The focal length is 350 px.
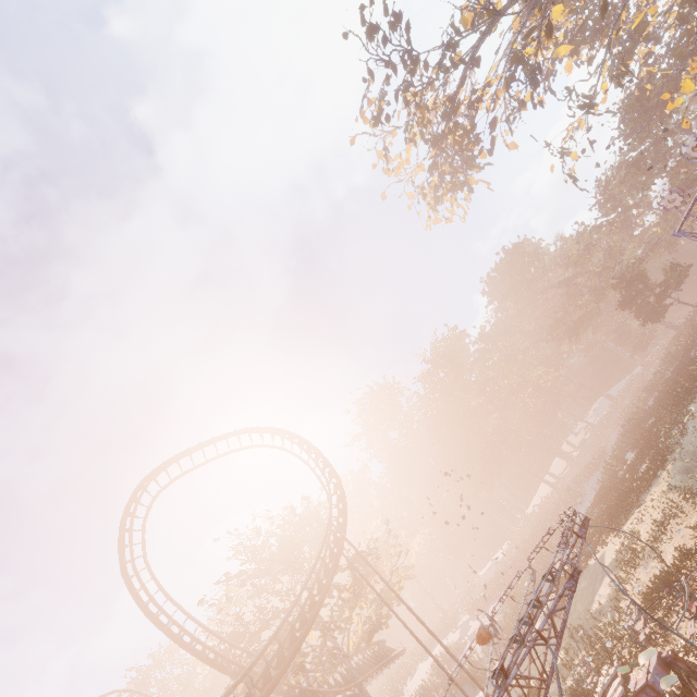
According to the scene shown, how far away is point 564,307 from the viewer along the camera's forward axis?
50.1 meters

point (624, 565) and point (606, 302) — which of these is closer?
point (624, 565)

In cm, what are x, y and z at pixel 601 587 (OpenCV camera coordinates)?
(1317, 1243, 1812)

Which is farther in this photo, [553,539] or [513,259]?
[513,259]

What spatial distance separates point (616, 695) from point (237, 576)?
74.2 feet

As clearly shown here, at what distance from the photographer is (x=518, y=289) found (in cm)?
5812

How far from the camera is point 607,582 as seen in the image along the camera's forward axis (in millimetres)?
17922

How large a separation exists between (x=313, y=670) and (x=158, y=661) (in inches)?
2086

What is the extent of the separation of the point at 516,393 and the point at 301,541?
5298 centimetres

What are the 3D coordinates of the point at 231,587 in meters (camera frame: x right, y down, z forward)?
(-8.71, 17.79, 25.94)

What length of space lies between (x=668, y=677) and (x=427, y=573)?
83.0 metres

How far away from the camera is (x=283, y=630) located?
24453 mm

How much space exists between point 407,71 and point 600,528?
102 feet

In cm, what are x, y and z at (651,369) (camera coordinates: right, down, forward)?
(5464, 383, 6278)

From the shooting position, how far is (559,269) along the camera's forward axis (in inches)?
2709

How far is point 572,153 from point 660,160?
35250mm

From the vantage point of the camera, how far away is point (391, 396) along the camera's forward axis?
76688 mm

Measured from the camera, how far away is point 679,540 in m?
13.8

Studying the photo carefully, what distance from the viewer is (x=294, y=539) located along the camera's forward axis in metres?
27.2

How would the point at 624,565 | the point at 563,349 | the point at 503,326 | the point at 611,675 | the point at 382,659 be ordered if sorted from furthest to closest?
the point at 503,326
the point at 563,349
the point at 382,659
the point at 624,565
the point at 611,675

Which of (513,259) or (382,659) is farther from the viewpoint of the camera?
(513,259)

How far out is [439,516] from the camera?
67500 millimetres

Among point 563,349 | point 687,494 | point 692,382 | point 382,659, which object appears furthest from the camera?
point 563,349
